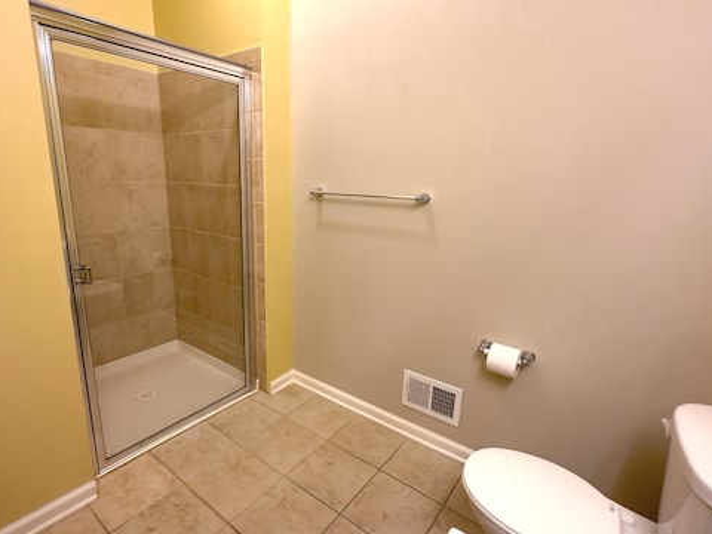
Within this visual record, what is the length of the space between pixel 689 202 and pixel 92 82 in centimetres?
267

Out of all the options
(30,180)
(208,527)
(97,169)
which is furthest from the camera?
(97,169)

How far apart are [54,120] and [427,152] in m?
1.34

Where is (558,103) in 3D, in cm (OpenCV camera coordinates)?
(65, -53, 126)

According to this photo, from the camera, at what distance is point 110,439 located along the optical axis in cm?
165

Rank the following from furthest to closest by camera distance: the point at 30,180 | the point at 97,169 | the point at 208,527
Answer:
1. the point at 97,169
2. the point at 208,527
3. the point at 30,180

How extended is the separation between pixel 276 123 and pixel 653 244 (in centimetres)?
157

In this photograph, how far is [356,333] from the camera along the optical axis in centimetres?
189

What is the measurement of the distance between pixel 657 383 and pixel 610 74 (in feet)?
3.19

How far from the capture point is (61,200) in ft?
3.85

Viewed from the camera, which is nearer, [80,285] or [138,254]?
[80,285]

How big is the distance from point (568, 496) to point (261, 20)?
6.84 ft

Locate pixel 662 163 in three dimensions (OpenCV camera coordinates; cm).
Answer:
(88, -30, 115)

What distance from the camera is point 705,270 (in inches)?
45.2

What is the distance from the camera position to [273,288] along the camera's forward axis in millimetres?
1981

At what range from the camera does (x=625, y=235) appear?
1225mm

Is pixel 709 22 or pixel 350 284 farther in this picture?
pixel 350 284

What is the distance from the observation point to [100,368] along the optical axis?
217cm

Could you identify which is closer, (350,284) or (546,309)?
(546,309)

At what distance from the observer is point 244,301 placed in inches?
80.4

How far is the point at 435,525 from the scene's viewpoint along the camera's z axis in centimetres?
139

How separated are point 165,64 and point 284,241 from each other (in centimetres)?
95

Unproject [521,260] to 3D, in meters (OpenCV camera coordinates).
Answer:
(0.60, -0.02, 1.40)
